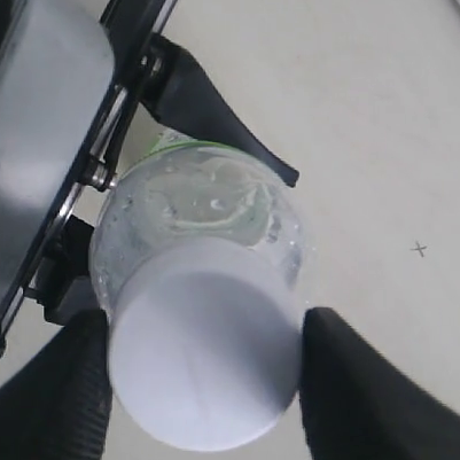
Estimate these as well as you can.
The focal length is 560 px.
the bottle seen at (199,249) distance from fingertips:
2.3 cm.
